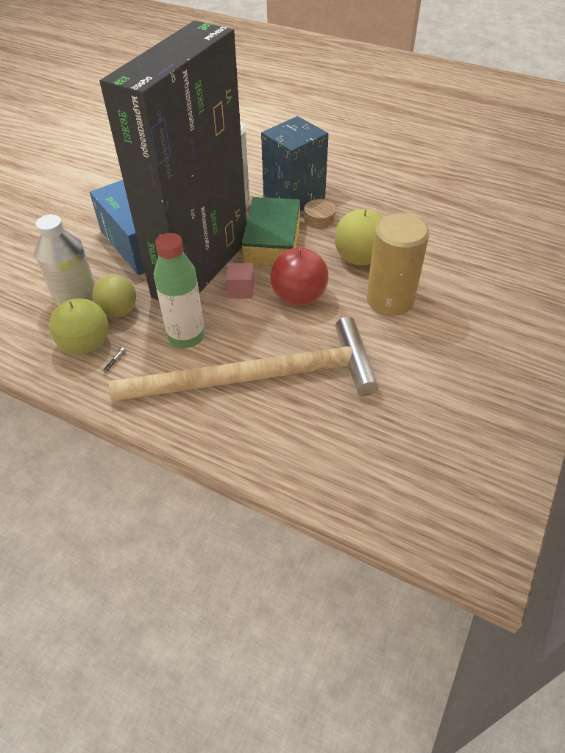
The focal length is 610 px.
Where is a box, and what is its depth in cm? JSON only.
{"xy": [294, 161], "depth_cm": 89.6}
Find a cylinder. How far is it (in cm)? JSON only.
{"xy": [319, 214], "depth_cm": 93.6}
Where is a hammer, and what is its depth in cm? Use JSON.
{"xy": [260, 369], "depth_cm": 73.6}
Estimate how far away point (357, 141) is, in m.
1.108
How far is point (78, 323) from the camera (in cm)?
73.6
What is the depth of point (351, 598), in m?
1.209
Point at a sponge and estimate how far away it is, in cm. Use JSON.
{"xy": [270, 229], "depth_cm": 88.0}
